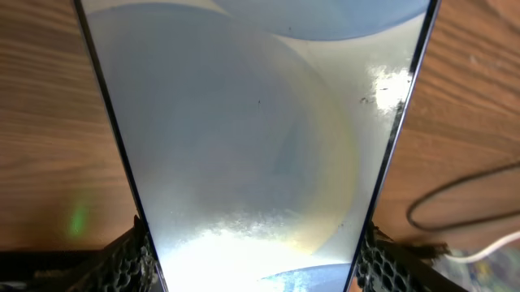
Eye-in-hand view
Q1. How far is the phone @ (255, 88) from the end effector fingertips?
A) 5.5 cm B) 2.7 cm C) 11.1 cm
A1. A

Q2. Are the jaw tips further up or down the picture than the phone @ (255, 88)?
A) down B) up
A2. A

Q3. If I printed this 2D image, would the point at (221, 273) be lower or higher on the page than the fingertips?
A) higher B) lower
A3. B

